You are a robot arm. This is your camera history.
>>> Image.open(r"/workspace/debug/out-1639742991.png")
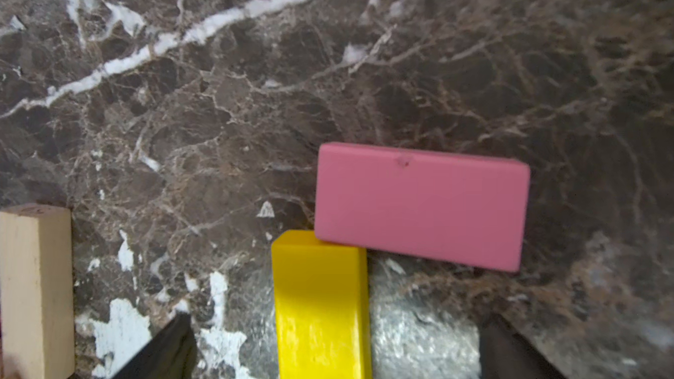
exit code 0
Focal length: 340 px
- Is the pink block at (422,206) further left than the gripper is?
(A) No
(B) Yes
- (A)
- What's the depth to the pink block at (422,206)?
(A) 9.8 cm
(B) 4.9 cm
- (A)
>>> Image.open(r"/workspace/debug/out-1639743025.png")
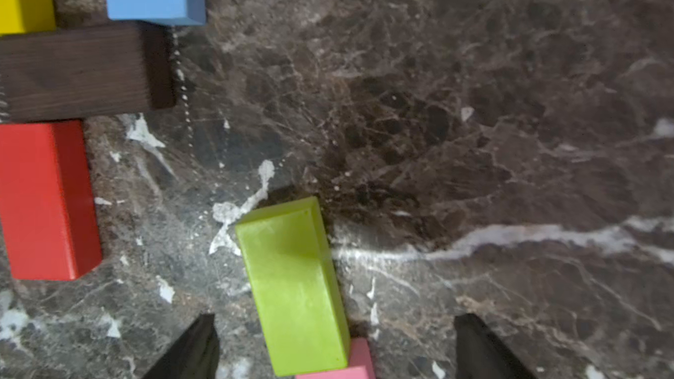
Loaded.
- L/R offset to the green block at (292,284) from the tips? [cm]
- Left by 1.7 cm
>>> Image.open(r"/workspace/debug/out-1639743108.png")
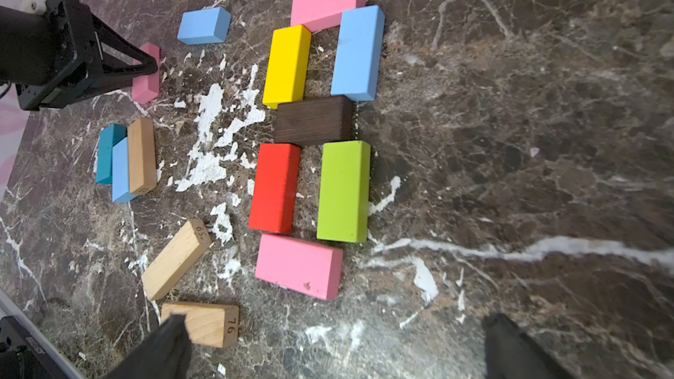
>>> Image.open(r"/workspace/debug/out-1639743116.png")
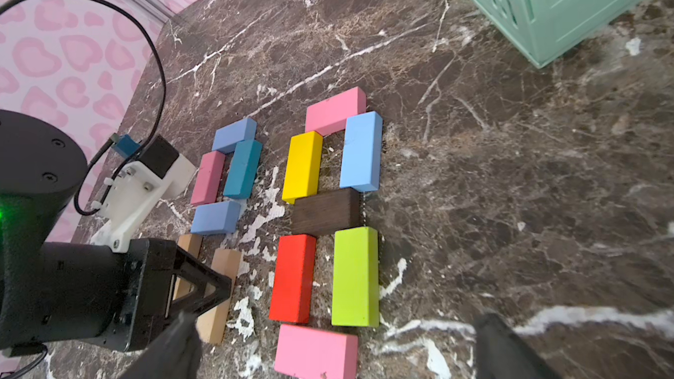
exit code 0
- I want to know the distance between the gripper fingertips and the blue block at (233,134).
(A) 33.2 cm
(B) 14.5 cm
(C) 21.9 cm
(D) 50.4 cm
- (A)
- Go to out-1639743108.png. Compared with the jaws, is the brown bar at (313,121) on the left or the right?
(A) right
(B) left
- (B)
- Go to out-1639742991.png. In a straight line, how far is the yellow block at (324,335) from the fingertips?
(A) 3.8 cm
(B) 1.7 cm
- (B)
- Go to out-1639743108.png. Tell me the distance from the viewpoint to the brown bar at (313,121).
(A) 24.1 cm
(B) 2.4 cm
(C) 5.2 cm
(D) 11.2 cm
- (A)
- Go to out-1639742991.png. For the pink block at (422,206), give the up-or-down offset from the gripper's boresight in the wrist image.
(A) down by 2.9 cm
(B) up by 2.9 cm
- (B)
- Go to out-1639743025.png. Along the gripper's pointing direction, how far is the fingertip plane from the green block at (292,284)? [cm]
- 2.7 cm
